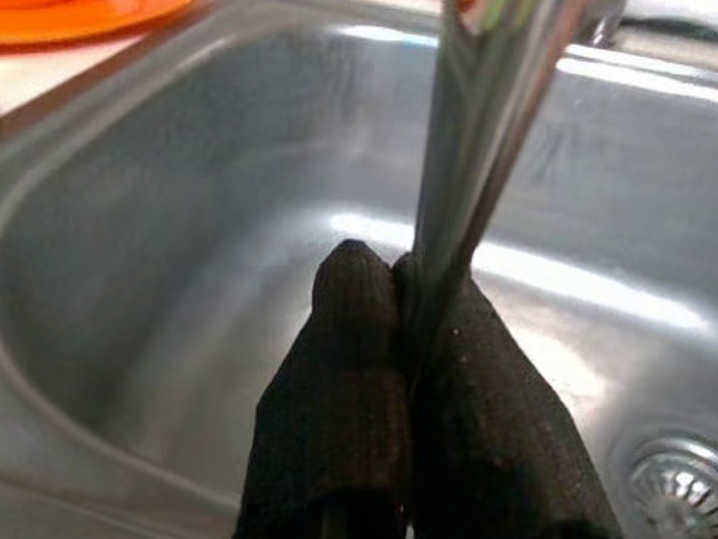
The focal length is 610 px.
nearest pick (the shiny metal utensil handle @ <491, 78>, the drain @ <690, 509>) = The shiny metal utensil handle
pixel <621, 120> distance to camera = 41 centimetres
pixel <675, 285> range from camera = 47 centimetres
camera range to pixel <76, 236> = 26 centimetres
closer one (pixel <673, 435>, pixel <158, 506>) = Pixel <158, 506>
pixel <135, 129> z distance from camera = 30 centimetres
pixel <47, 523> range from camera = 13 centimetres
